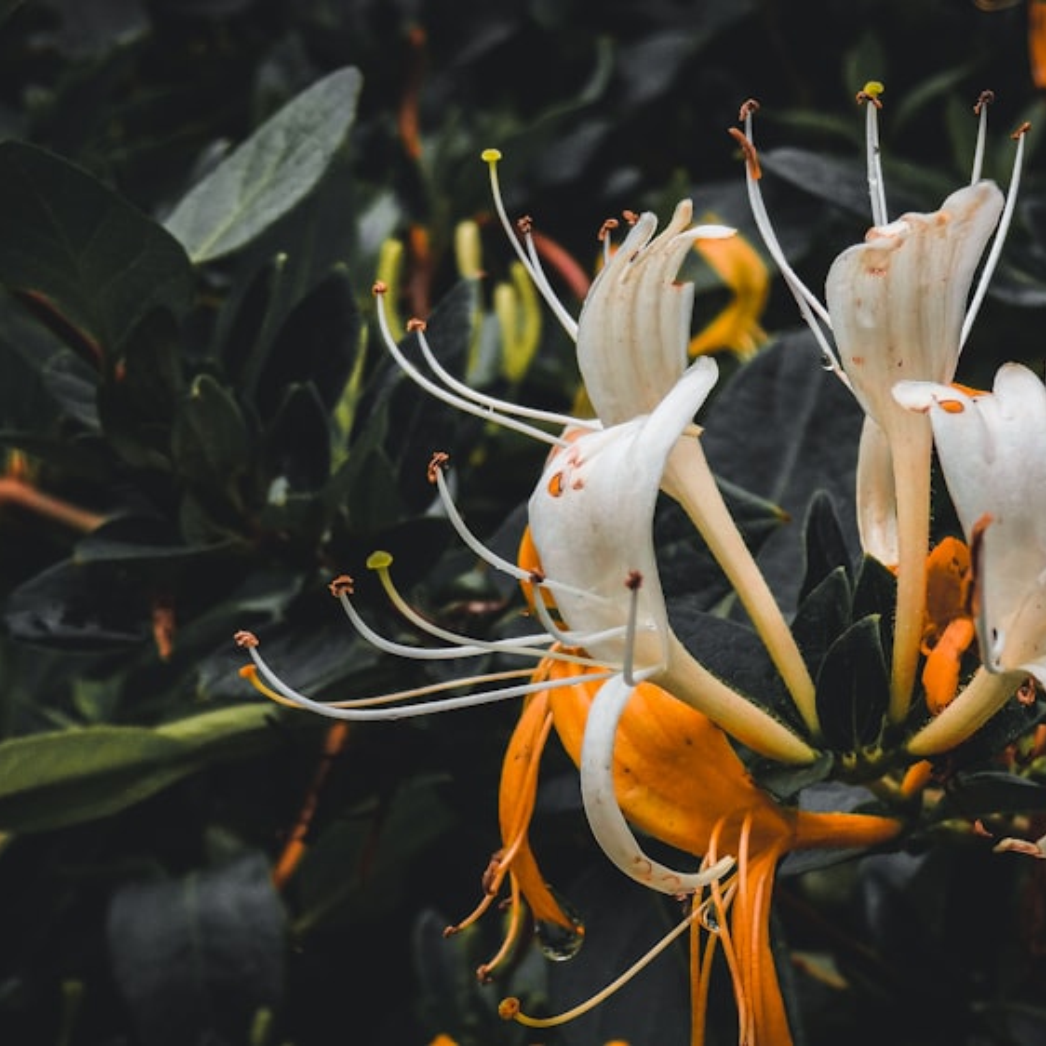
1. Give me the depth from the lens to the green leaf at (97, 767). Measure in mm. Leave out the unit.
199
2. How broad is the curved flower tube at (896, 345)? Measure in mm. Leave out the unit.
10
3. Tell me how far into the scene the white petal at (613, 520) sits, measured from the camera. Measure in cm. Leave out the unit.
15.0
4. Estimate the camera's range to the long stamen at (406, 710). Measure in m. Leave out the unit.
0.164
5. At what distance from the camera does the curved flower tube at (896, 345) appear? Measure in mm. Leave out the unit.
157
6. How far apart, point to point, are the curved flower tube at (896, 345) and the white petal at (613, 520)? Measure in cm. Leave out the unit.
2.3
